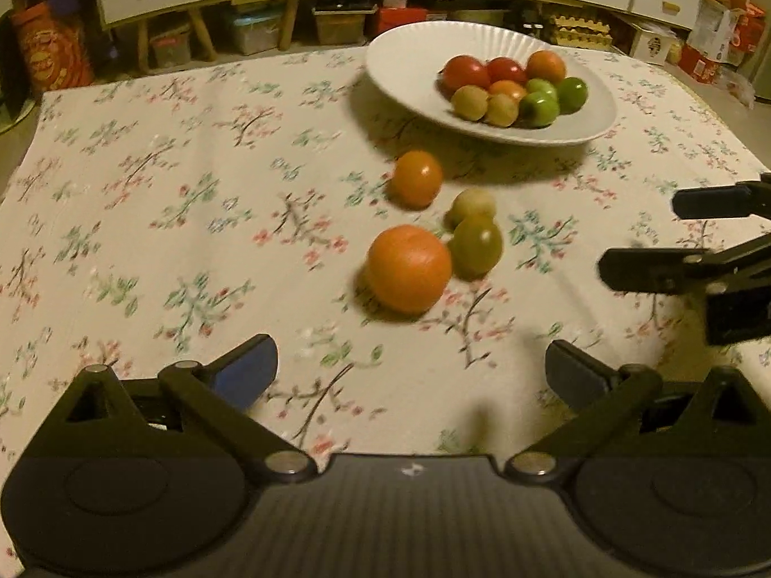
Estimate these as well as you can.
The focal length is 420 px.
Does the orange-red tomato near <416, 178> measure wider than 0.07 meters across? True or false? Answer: False.
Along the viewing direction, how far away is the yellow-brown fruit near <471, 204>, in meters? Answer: I'd say 0.235 meters.
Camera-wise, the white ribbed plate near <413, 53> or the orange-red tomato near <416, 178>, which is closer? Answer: The orange-red tomato, I think.
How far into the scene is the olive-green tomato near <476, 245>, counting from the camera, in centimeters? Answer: I'd say 21.6 centimeters.
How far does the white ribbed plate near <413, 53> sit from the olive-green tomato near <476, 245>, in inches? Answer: Around 8.4 inches, point to point.
